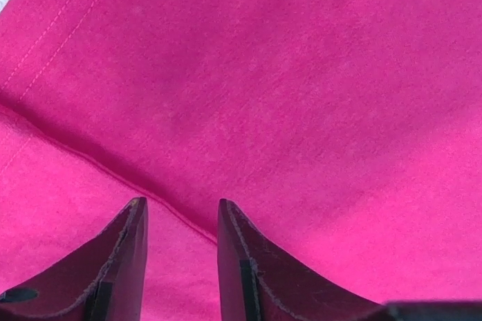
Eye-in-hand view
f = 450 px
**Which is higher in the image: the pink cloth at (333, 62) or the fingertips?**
The pink cloth at (333, 62) is higher in the image.

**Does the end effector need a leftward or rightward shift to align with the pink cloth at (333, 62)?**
Right, judging by the image.

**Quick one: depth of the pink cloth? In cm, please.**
About 17.1 cm from the camera.

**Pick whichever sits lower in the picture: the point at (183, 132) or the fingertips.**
In the picture, the fingertips appear lower than the point at (183, 132).

